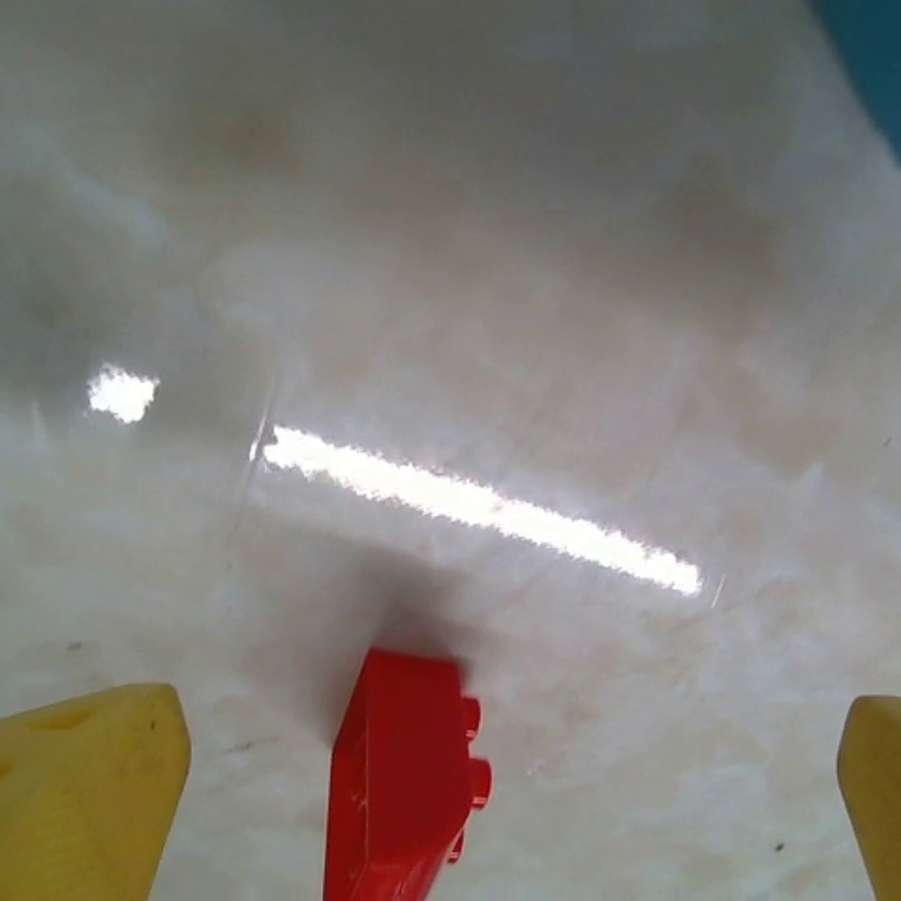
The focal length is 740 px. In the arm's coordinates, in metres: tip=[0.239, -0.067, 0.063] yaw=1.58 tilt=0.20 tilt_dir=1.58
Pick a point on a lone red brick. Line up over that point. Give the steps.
Lone red brick: pixel (406, 778)
Where the gripper would land: (460, 518)
Offset right in the image ≈ -0.014 m
Offset up in the image ≈ -0.032 m
Image right, in the arm's axes = (cos(yaw), sin(yaw)) = (cos(1.58), sin(1.58)) = (-0.009, 1.000)
Image up, in the arm's axes = (-sin(yaw), cos(yaw)) = (-1.000, -0.009)
Move = offset right · image right + offset up · image up = -0.014 · (-0.009, 1.000) + (-0.032) · (-1.000, -0.009) = (0.032, -0.014) m
Target = tip + move = (0.239, -0.067) + (0.032, -0.014) = (0.271, -0.081) m
Distance to move = √(0.032² + (-0.014)²) = 0.035 m
Lined up already (within 0.02 m)? 0.035 ≥ 0.02, so no
